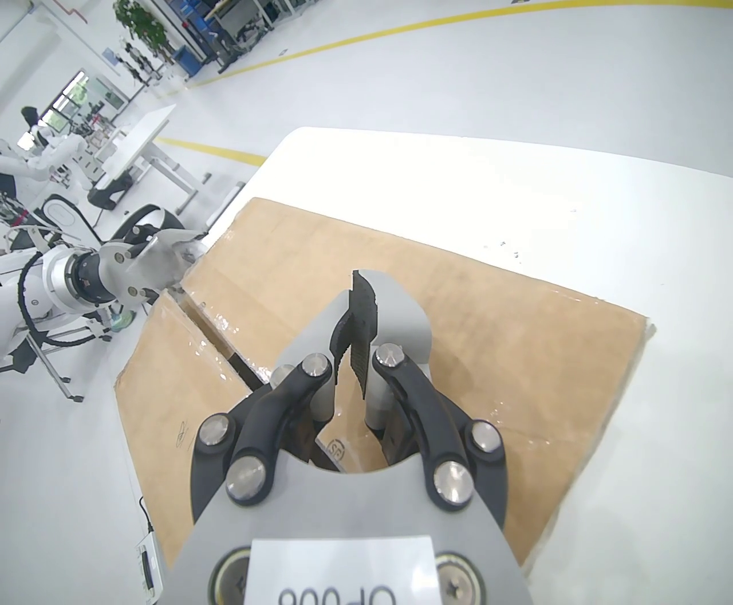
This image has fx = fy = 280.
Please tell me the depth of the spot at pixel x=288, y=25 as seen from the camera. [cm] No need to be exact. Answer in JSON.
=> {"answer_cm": 333}
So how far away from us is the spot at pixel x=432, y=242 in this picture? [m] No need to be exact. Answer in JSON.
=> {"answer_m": 0.34}
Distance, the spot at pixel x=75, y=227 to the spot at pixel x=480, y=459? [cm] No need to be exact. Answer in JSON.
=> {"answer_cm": 223}
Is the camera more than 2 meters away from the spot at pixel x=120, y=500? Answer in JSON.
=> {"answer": false}
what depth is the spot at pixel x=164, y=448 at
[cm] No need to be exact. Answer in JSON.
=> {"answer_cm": 17}
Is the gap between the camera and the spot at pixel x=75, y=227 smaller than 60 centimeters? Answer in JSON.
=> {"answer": false}
